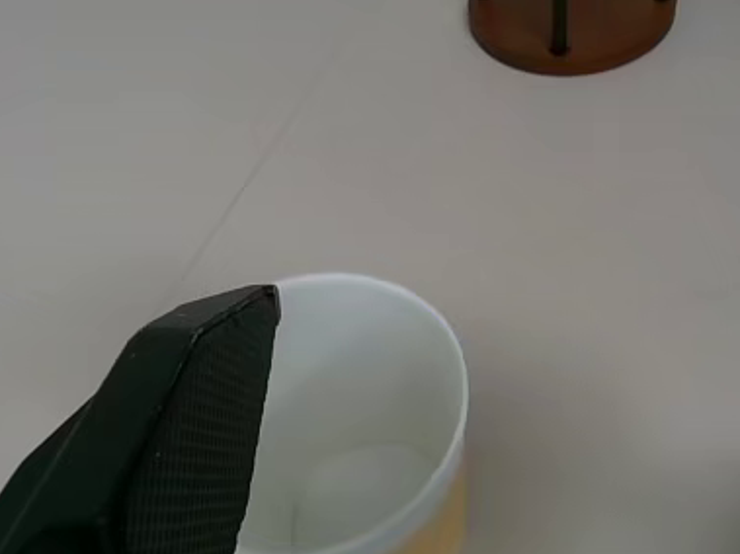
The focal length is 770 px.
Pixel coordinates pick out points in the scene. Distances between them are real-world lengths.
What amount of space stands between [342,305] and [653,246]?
0.15 meters

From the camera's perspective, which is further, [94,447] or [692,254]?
[692,254]

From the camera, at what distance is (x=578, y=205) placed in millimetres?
308

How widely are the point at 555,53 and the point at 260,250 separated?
0.537ft

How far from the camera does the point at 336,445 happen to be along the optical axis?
0.25 m

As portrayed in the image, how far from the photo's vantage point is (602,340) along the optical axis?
26.9 cm

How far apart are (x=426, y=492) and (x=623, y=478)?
0.10m

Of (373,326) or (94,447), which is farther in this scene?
(373,326)

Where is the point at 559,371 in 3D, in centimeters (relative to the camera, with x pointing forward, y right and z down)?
(26.6, 6.6, 3.3)

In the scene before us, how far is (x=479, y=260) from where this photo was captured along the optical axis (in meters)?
0.30

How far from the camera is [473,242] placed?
12.14 inches

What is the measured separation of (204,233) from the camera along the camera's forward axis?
0.34m

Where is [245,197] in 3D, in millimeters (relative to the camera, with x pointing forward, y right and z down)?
(348, -55, -35)

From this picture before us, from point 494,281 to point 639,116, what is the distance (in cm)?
10.7

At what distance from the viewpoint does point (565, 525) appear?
235 millimetres

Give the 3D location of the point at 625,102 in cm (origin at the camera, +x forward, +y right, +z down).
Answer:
(33.6, 11.5, -7.9)

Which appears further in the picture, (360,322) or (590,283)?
(590,283)

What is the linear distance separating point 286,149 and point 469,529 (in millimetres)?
196

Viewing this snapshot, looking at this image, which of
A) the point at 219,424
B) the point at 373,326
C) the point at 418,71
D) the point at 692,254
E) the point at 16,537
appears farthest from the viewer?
the point at 418,71

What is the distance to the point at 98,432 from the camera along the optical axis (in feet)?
0.22

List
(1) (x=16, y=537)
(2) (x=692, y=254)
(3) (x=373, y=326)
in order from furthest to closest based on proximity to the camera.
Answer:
1. (2) (x=692, y=254)
2. (3) (x=373, y=326)
3. (1) (x=16, y=537)

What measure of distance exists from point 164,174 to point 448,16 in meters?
0.17

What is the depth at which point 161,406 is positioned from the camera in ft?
0.23
